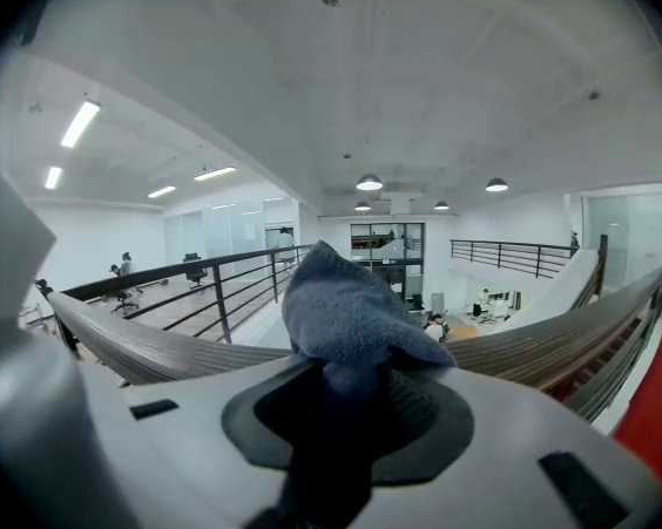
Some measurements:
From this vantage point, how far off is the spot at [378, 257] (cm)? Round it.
823
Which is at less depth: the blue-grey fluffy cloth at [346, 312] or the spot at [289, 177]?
blue-grey fluffy cloth at [346, 312]
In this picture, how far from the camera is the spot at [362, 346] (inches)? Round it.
3
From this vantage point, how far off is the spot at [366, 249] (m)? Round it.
8.25
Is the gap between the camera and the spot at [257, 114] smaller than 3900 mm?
Yes.
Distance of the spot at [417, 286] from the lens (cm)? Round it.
812
